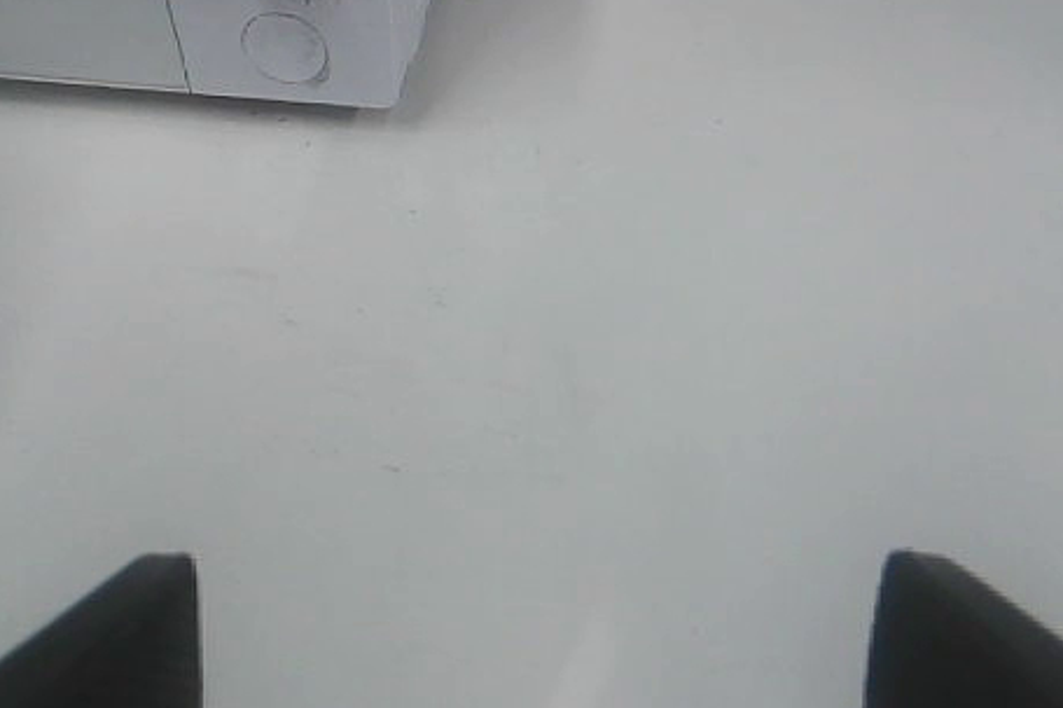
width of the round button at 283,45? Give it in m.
~0.035 metres

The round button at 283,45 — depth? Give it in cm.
~49.7 centimetres

